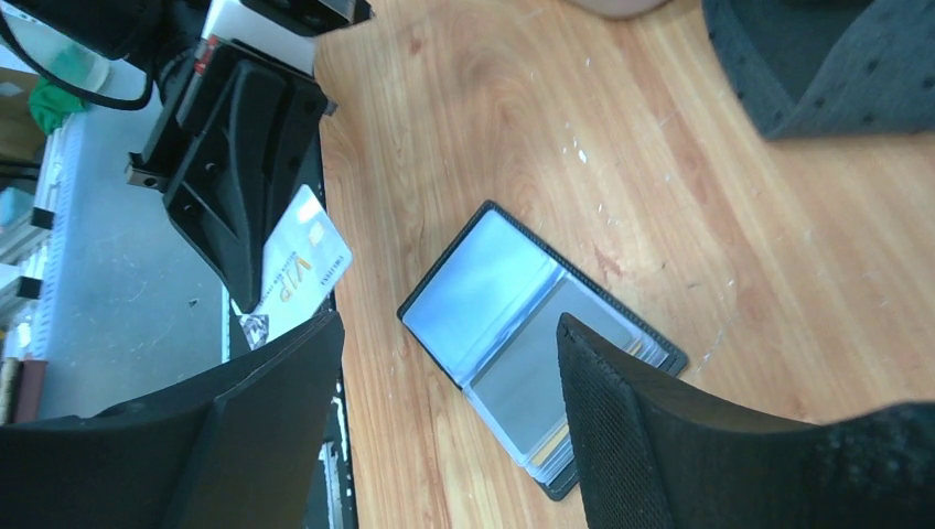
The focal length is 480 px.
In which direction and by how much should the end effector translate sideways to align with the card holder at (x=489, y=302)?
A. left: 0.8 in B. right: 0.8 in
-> B
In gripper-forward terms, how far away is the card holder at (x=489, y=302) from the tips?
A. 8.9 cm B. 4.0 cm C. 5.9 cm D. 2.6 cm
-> A
